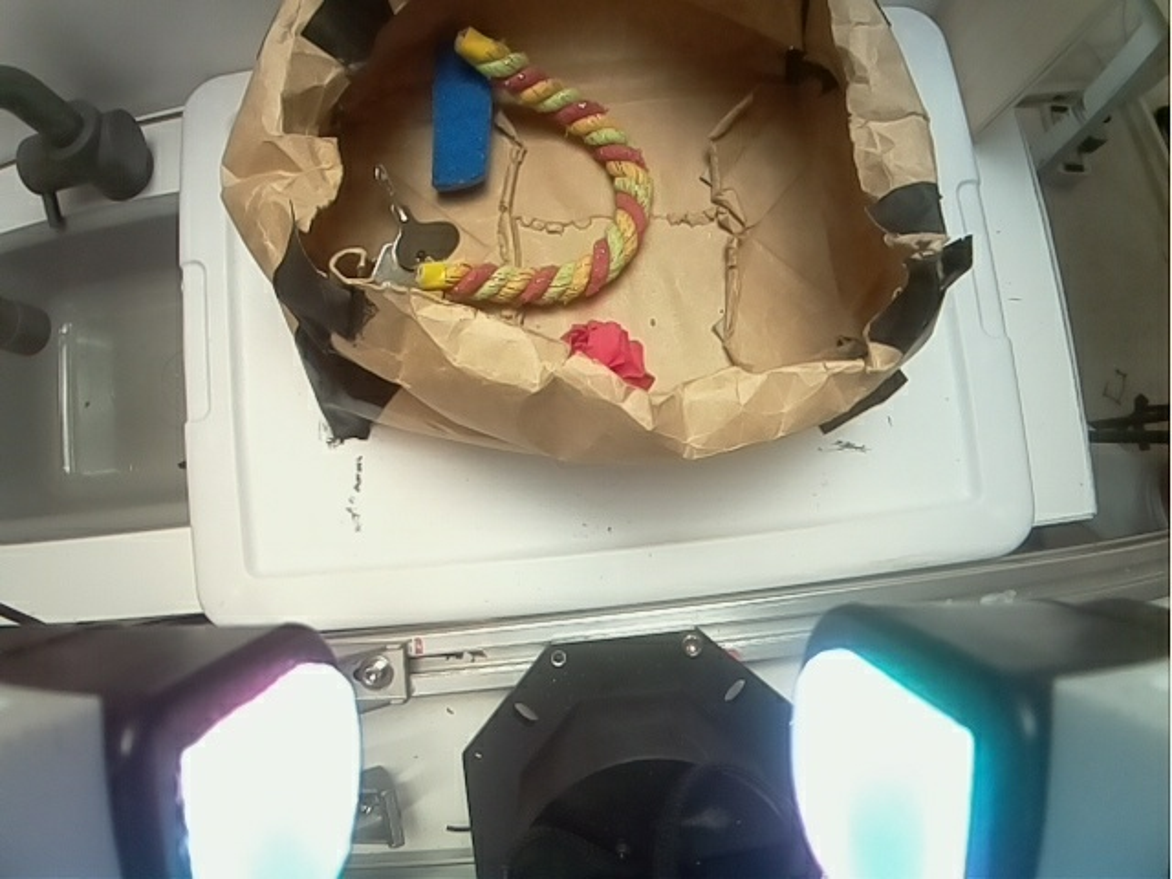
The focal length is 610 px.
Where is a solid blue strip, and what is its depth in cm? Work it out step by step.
Position in the image: (460, 119)
Edge pixels: (462, 61), (462, 191)
Apparent size = 191 - 61 = 130 px
Physical size ≈ 6.4 cm
Depth = focal length * physical size / apparent size = 610 * 6.4 / 130 = 30.0 cm
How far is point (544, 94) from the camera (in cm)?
29.4
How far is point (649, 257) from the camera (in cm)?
31.0
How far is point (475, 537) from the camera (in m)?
0.307
